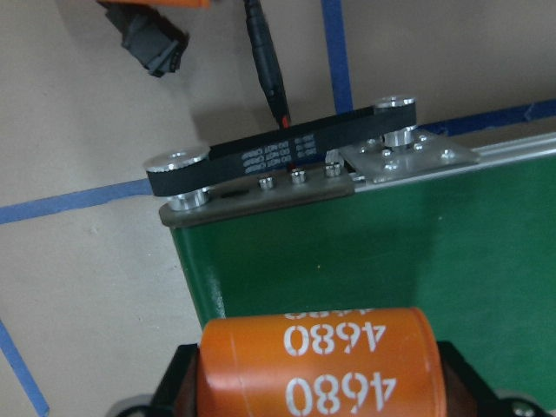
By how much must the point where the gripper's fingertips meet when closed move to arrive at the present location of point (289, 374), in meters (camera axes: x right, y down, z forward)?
(-0.010, -0.006, -0.034)

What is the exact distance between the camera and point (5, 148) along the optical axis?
8.56 inches

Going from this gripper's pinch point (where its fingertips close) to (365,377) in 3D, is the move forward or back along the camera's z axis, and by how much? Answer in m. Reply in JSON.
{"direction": "back", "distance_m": 0.036}

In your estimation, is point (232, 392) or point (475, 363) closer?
point (232, 392)

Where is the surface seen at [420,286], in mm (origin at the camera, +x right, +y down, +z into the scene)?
(65, 35, 186)

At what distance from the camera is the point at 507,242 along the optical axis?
0.182 m

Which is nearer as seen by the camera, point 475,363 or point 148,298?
point 475,363

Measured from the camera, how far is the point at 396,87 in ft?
0.724

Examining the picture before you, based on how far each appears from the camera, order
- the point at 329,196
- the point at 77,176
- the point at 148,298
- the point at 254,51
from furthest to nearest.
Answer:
the point at 148,298
the point at 77,176
the point at 254,51
the point at 329,196

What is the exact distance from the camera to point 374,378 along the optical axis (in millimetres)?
124

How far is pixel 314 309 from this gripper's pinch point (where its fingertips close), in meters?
0.028

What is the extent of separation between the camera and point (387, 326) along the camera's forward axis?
5.26 inches

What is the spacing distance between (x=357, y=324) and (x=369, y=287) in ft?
0.171

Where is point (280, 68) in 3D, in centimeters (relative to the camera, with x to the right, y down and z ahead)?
(0.0, -7.4, 21.1)

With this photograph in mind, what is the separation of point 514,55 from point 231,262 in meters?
0.190

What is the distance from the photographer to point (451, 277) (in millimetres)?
186

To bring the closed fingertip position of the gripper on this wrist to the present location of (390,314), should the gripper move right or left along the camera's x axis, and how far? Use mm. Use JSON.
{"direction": "right", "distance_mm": 25}

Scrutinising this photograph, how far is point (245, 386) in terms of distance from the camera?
0.128 metres

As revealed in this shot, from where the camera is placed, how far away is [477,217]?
0.175 m

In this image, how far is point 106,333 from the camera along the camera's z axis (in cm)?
26.7

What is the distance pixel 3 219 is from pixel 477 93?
28.0 centimetres

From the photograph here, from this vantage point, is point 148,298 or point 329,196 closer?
point 329,196

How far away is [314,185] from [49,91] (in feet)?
0.490

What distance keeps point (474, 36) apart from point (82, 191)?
0.233 m

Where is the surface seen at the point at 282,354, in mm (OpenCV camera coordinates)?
(1, 46, 130)

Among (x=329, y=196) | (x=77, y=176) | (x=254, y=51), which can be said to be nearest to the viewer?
(x=329, y=196)

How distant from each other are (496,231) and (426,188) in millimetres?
41
